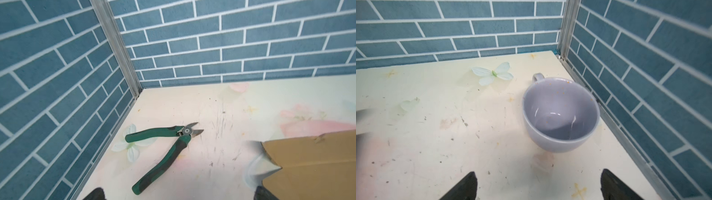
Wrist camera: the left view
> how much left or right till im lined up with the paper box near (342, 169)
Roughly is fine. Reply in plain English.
Looks like 253 mm to the right.
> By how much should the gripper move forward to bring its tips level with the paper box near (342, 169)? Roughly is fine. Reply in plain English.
102 mm.
